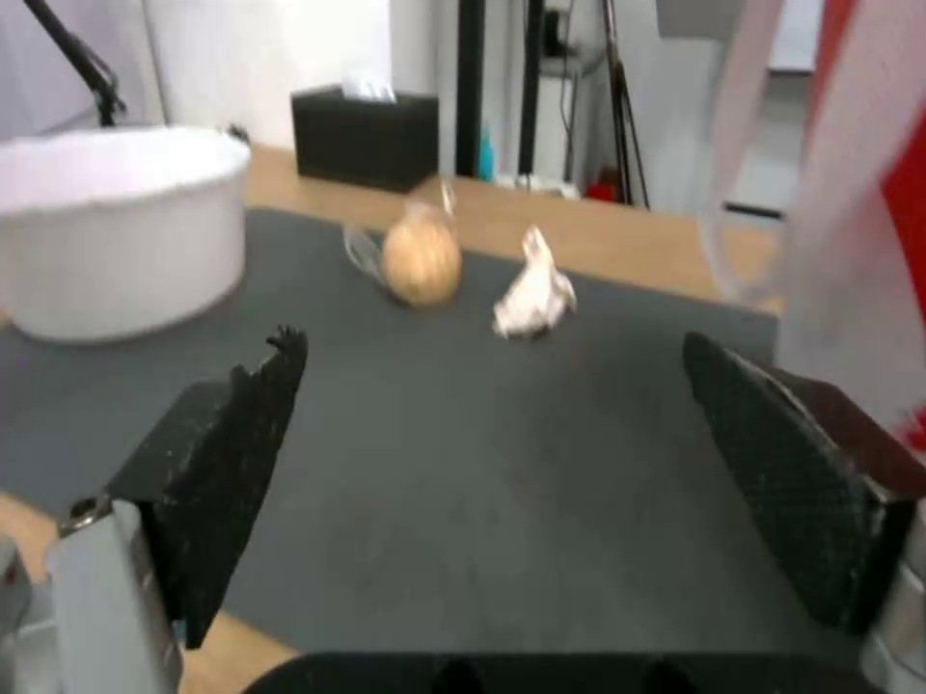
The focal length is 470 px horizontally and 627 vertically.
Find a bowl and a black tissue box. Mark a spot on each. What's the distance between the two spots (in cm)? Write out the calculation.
Bowl: pixel (117, 232), depth ~ 34.9 cm
Black tissue box: pixel (366, 136), depth ~ 70.3 cm
Offset in the image plane ~ 20.5 cm
Depth offset = 70.3 - 34.9 = 35.4 cm
Distance = sqrt(offset in the image plane**2 + depth offset**2) = sqrt(20.5**2 + 35.4**2) = 40.9 cm
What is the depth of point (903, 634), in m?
0.071
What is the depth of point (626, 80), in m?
2.646
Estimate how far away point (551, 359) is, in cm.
39.7
